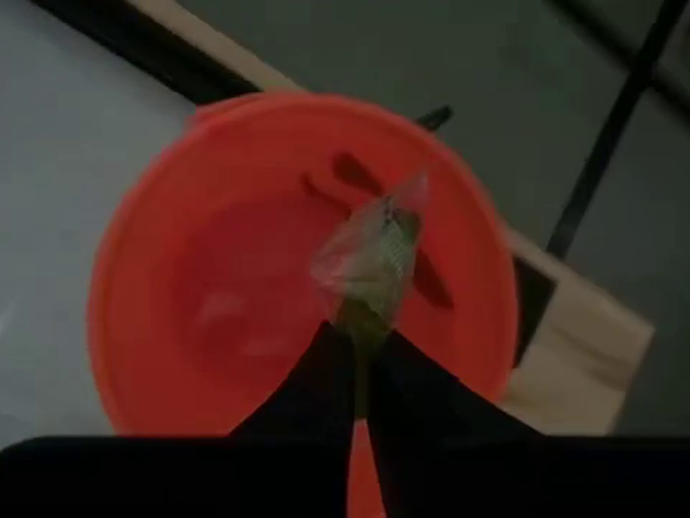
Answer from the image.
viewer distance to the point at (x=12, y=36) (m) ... 0.22
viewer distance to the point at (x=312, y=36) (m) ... 1.10
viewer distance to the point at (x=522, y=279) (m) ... 0.30
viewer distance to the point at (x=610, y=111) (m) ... 1.42
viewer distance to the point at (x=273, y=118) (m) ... 0.15
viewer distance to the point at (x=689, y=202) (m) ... 1.54
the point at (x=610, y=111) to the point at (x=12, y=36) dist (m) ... 1.56
